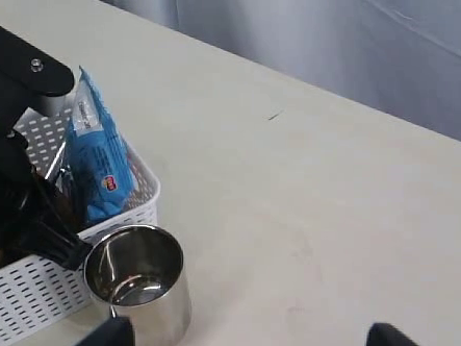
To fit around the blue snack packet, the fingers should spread 4.4 cm.
